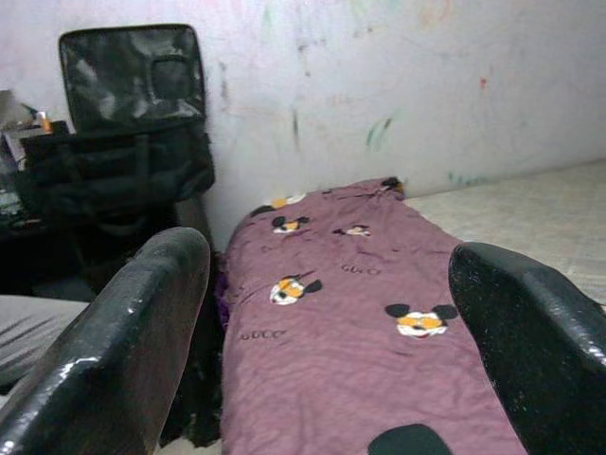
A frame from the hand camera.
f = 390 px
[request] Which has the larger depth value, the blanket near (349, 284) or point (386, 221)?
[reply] point (386, 221)
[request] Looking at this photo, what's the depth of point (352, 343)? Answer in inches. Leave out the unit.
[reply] 27.3
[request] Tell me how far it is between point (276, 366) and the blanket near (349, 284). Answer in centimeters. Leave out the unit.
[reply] 27.9
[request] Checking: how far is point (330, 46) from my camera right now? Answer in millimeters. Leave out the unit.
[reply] 1290
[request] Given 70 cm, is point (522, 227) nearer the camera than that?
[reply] no
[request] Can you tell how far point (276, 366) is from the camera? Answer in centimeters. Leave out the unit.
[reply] 67.4
